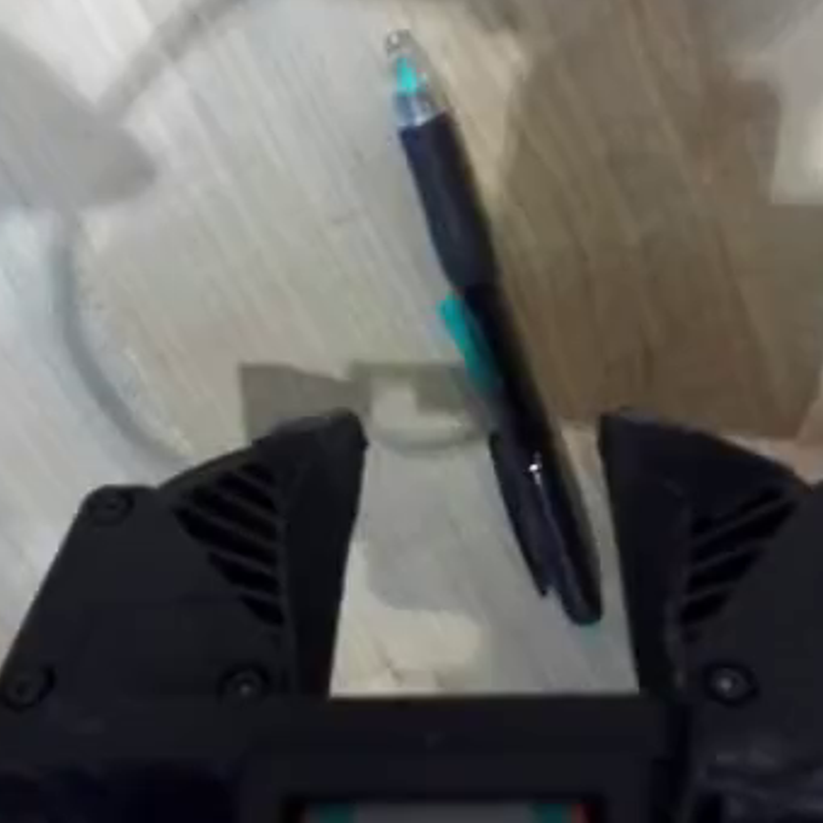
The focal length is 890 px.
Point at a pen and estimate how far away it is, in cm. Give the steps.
Location: (543, 507)
Edges: (393, 34), (579, 622)
Span in pixels = sqrt((579 - 393)**2 + (622 - 34)**2) = 617 px
Real span ~ 14.3 cm
Distance from the camera = focal length * real span / span in pixels = 890 * 14.3 / 617 = 20.6 cm
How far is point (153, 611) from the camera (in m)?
0.122
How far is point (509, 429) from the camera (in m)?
0.201
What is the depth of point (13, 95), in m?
0.188
